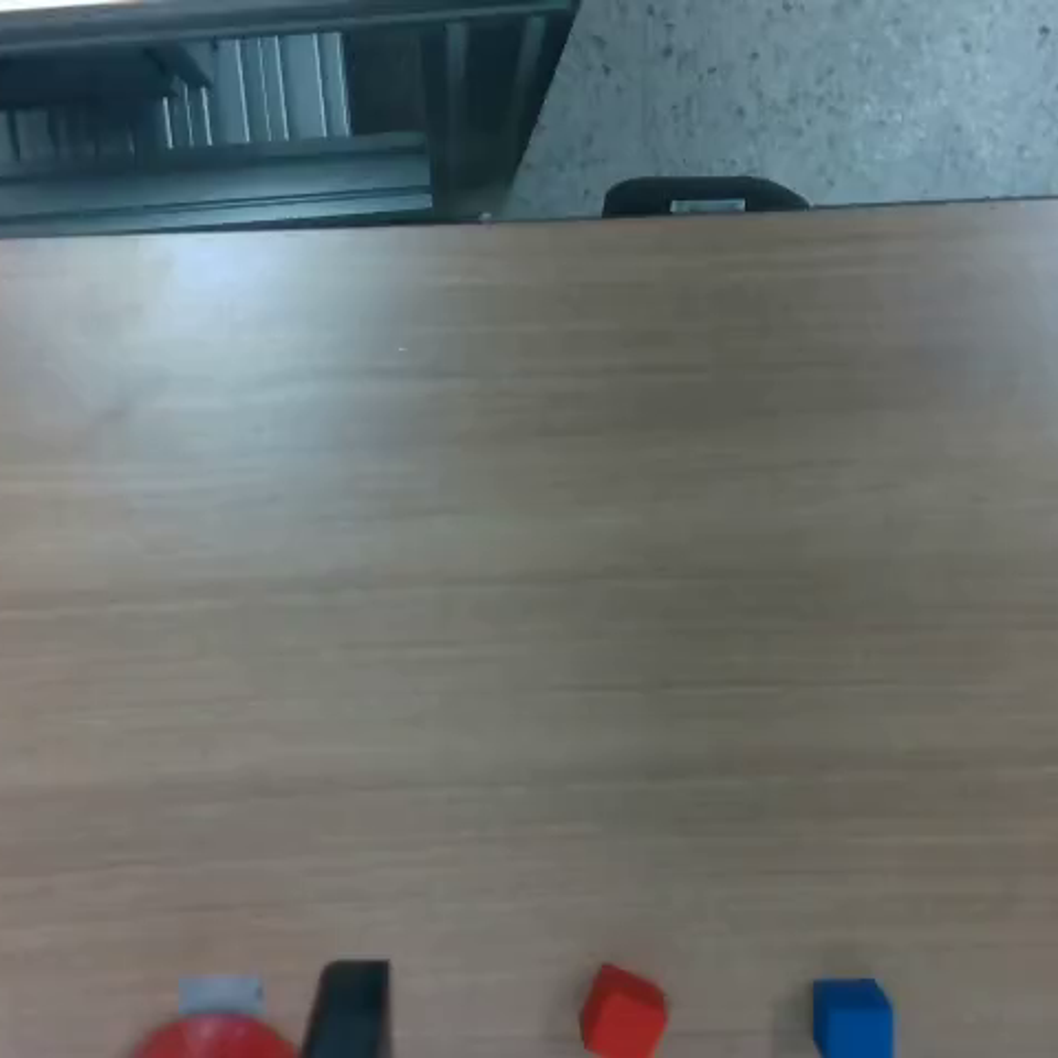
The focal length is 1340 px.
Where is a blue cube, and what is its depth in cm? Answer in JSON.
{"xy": [851, 1008], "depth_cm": 52.8}
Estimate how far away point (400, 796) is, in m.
0.535
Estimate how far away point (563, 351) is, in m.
0.515
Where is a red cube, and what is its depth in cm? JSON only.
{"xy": [624, 1008], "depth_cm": 52.2}
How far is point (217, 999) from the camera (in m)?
0.543
